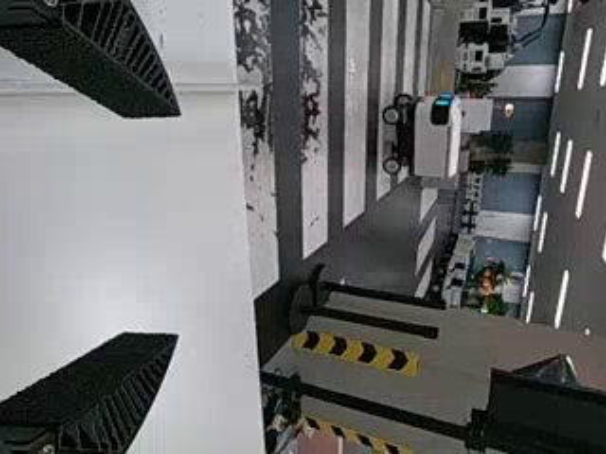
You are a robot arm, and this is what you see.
Between point <504, 137> and point <593, 129>, what's the distance?
[A] 1109 cm
[B] 1860 cm
[C] 661 cm
[C] 661 cm
is point <514, 133> behind point <447, 212> depth-wise
[A] No
[B] Yes
[B] Yes
How much is the distance from point <447, 212> to point <514, 133>?
[A] 124 cm
[B] 971 cm
[C] 246 cm
[D] 489 cm
[D] 489 cm
Which is nearer to us in this shot, point <499, 139> or point <593, 129>?
[A] point <499, 139>
[B] point <593, 129>
[B] point <593, 129>
In this picture, how far from the camera is point <267, 362>?
[A] 240 cm
[B] 343 cm
[C] 490 cm
[D] 168 cm
[A] 240 cm
the depth at point <504, 137>?
[A] 1337 cm
[B] 2185 cm
[C] 818 cm
[D] 501 cm
[A] 1337 cm
How far is it from point <499, 139> over to point <267, 362>?
[A] 1356 cm
[B] 743 cm
[C] 223 cm
[D] 407 cm
[A] 1356 cm
I'd like the distance from the camera to point <459, 401>.
[A] 235 cm
[B] 111 cm
[A] 235 cm
